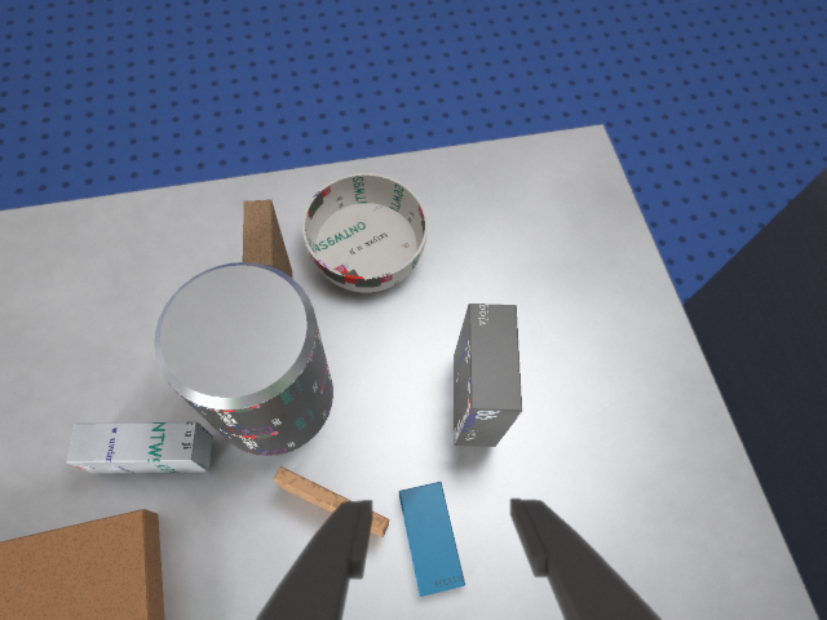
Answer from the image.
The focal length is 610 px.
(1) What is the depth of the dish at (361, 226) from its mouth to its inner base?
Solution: roughly 0.03 m
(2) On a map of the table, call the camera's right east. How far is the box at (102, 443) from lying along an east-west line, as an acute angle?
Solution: roughly 1°
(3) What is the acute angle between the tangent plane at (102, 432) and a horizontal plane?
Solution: roughly 0°
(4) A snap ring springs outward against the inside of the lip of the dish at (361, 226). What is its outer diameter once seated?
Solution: roughly 0.08 m
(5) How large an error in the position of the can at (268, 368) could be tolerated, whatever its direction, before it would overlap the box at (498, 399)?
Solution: roughly 0.07 m
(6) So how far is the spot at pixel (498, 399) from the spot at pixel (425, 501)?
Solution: roughly 0.09 m
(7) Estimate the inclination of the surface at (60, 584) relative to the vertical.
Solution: roughly 90°
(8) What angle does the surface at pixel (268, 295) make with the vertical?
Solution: roughly 90°
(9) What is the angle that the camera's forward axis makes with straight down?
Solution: roughly 25°
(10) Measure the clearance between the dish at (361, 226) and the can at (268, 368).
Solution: roughly 0.04 m
